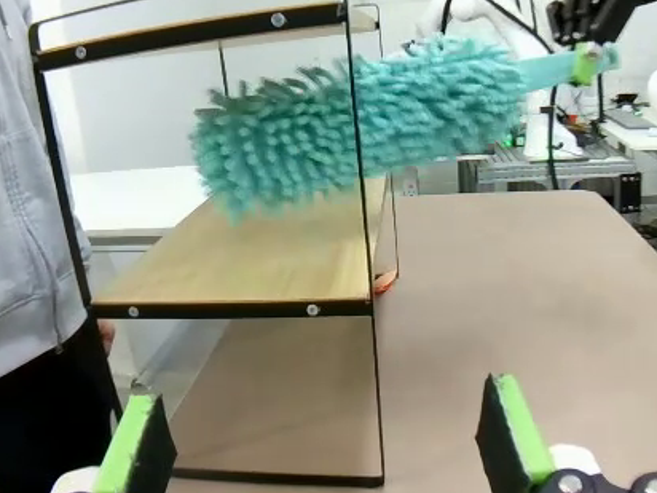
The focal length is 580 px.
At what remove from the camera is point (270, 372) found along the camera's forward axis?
23.19 inches

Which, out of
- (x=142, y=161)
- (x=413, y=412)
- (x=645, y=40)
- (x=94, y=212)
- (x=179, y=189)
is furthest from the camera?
(x=645, y=40)

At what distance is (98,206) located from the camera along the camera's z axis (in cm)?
132.0

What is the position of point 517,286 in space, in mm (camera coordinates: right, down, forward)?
(243, 52, 719)

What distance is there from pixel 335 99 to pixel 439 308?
13.49 inches

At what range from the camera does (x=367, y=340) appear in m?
0.63

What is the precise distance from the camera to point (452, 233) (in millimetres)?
920

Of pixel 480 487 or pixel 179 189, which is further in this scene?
pixel 179 189

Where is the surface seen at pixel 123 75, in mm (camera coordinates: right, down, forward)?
(-824, -692, 2174)

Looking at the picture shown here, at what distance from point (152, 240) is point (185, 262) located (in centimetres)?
71.8

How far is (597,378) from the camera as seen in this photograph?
51.1cm

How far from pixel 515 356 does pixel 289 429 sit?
24.3 centimetres

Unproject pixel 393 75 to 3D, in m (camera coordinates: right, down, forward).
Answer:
(0.054, -0.139, 0.459)

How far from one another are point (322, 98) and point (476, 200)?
70.3 centimetres

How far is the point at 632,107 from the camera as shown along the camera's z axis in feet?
8.17

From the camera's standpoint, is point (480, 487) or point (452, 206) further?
point (452, 206)

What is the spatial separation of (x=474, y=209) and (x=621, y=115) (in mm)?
1777

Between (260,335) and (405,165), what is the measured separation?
294 mm

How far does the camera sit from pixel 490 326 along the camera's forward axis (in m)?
0.64

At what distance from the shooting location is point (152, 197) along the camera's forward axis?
1334mm

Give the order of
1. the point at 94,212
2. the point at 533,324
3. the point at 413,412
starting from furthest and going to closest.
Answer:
the point at 94,212, the point at 533,324, the point at 413,412

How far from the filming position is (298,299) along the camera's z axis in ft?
1.21

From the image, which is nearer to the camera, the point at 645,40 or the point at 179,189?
the point at 179,189
